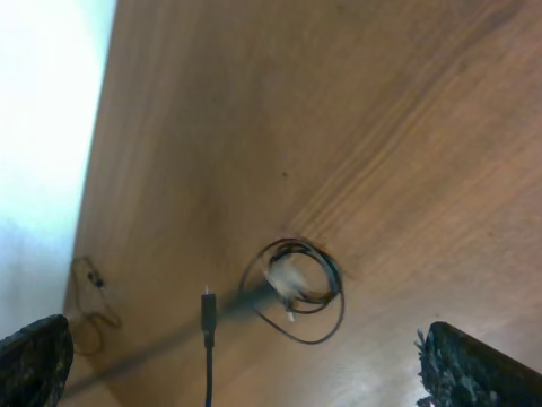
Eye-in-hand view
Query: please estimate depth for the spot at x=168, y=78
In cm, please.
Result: about 48.3 cm
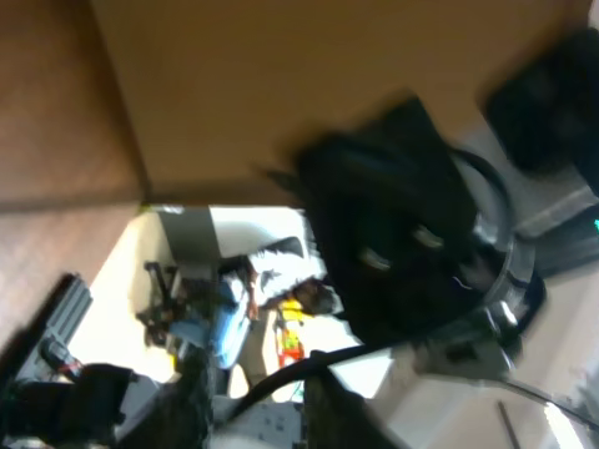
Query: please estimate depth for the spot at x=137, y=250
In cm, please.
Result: about 257.8 cm
